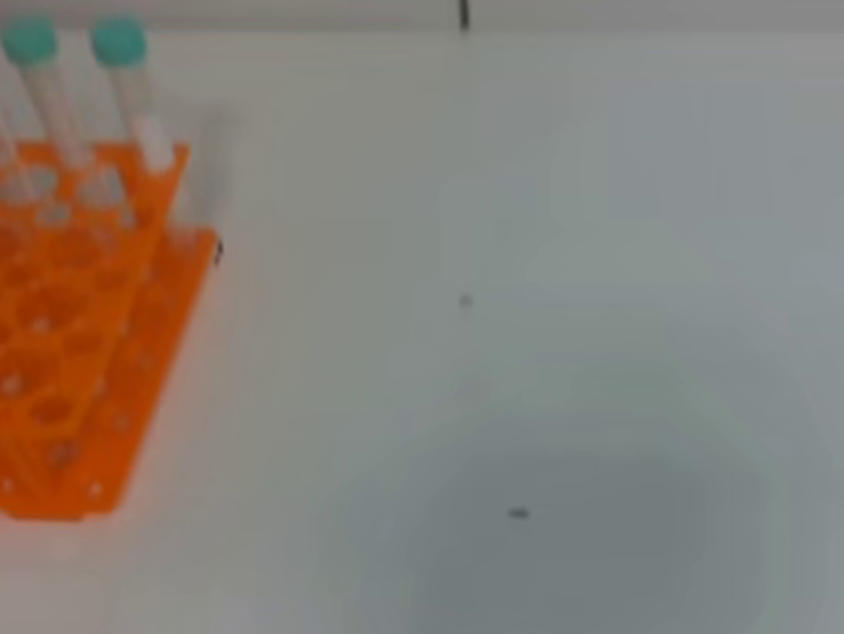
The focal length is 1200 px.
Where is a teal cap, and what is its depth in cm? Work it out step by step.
Location: (119, 44)
Endpoints: (91, 42), (144, 42)
Size in pixels = 144 - 91 = 53 px
Physical size ≈ 2.0 cm
Depth = focal length × physical size / size in pixels = 1200 × 2.0 / 53 = 45.3 cm
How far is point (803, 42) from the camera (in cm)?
68.5
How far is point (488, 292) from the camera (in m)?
0.555
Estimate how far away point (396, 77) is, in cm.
66.9
